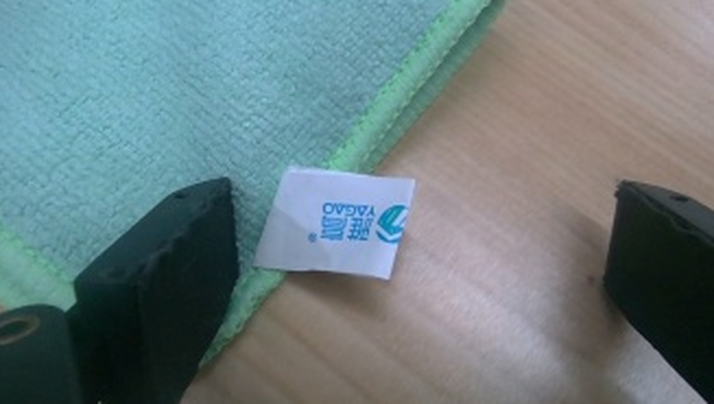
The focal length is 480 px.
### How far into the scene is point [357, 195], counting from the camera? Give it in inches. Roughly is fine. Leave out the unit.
4

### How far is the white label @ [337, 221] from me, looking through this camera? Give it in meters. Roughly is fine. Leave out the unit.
0.09

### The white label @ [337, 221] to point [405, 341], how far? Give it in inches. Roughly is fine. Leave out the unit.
1

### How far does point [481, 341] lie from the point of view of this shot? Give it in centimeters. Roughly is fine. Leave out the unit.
10

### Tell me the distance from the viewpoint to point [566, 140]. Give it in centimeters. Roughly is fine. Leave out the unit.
11

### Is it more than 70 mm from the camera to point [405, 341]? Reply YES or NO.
YES

